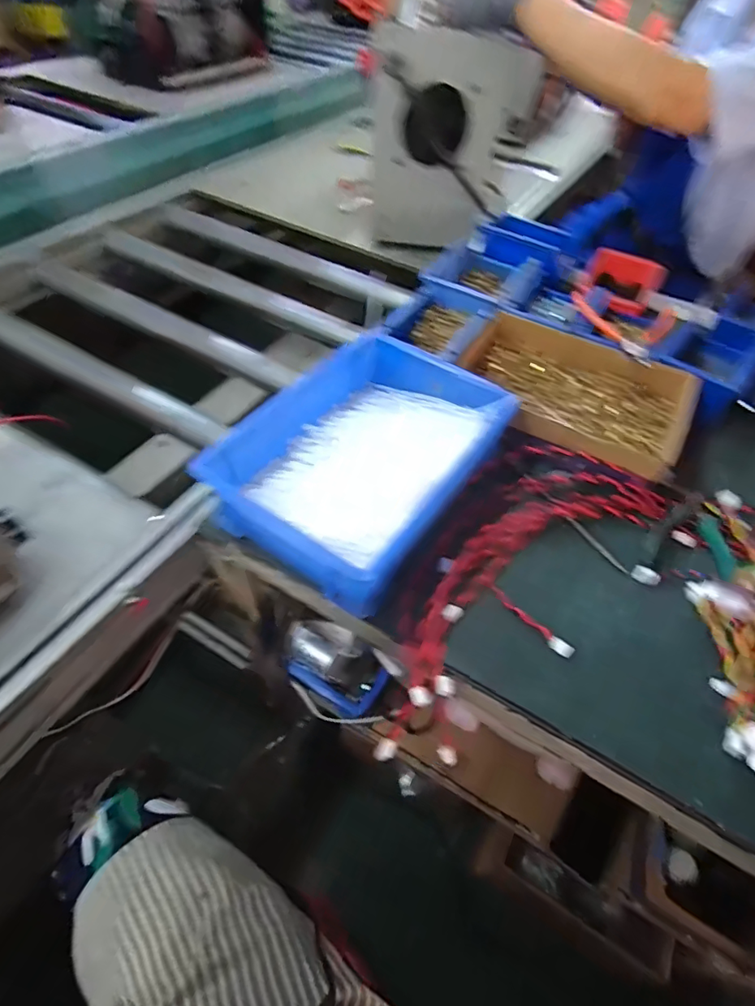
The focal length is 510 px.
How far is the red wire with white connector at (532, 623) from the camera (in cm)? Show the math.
Edges: (491, 591), (572, 655)
True size ~ 9.6 cm
Apparent size = sqrt((572 - 491)**2 + (655 - 591)**2) = 103 px
Depth = focal length * true size / apparent size = 510 * 9.6 / 103 = 47.5 cm
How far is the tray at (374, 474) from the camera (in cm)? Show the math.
Edges: (422, 350), (271, 556)
True size ~ 27.2 cm
Apparent size = sqrt((422 - 271)**2 + (556 - 350)**2) = 255 px
Depth = focal length * true size / apparent size = 510 * 27.2 / 255 = 54.4 cm
